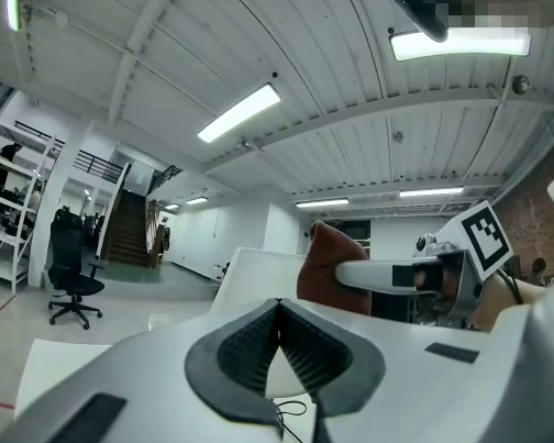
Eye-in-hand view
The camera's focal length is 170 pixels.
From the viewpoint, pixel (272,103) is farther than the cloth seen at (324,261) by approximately 1.1 meters.
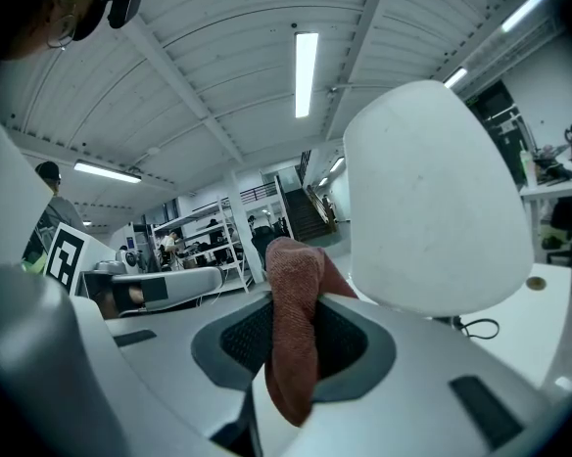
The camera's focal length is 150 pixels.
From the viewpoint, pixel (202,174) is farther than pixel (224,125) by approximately 1.2 meters.
